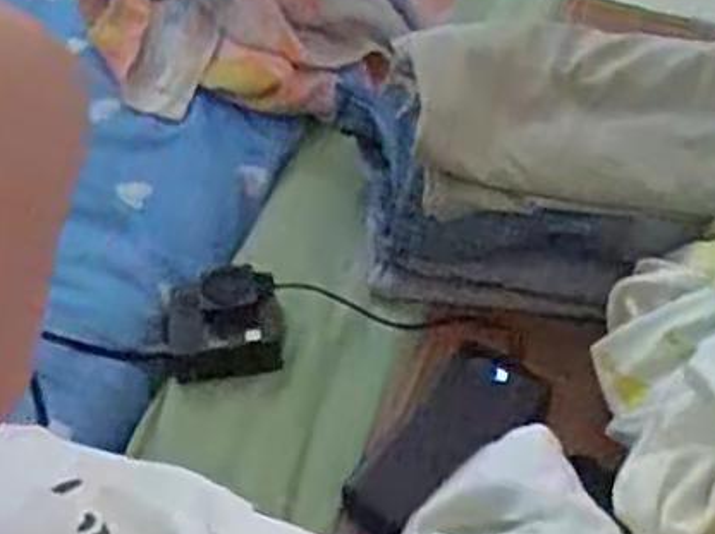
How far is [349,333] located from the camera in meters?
0.799

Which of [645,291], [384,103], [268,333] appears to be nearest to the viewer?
[645,291]

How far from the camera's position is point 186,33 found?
102.0 centimetres

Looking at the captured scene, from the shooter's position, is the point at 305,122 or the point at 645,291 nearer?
the point at 645,291

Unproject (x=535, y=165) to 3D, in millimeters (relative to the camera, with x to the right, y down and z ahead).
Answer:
(125, -71, 758)

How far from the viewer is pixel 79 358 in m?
0.793

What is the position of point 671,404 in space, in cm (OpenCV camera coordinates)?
(18.6, 8.2, 64.4)

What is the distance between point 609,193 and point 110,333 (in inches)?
14.68

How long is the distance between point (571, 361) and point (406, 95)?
9.56 inches

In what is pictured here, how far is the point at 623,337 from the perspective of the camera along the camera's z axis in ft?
2.284

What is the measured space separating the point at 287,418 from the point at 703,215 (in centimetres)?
32.5

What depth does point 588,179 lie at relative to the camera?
29.96 inches

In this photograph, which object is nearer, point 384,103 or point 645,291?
point 645,291

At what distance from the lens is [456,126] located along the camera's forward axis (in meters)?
0.790

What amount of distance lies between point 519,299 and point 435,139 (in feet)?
0.465

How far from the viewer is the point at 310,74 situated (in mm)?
952

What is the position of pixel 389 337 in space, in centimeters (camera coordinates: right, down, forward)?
(2.3, 5.1, 79.0)

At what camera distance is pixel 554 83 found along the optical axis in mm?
805

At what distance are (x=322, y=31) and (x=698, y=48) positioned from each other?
343 millimetres

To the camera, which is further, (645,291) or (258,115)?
(258,115)

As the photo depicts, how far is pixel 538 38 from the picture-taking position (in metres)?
0.821

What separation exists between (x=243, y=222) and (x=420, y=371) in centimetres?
23.8

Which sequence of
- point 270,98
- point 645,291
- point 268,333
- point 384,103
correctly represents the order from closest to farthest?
point 645,291 < point 268,333 < point 384,103 < point 270,98
